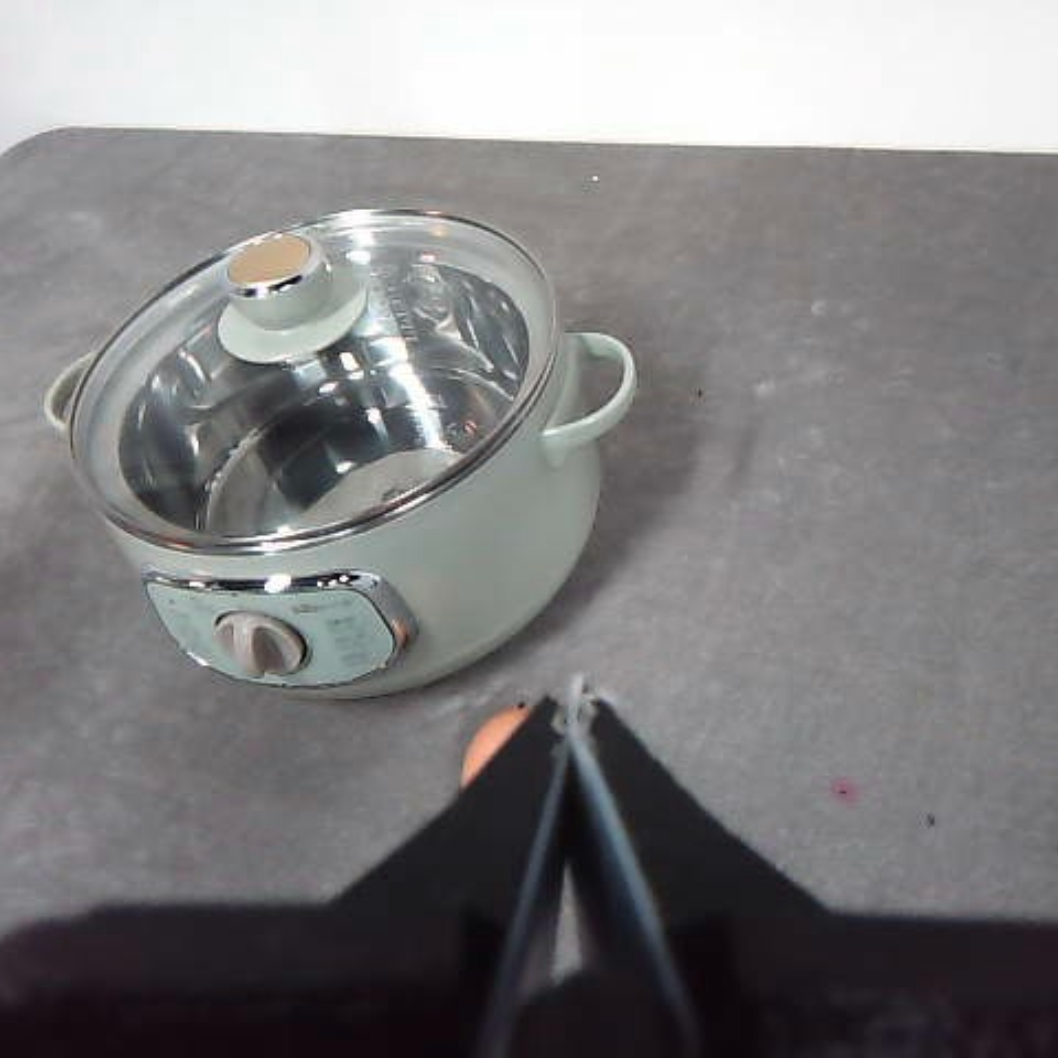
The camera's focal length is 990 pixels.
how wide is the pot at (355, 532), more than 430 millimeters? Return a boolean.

false

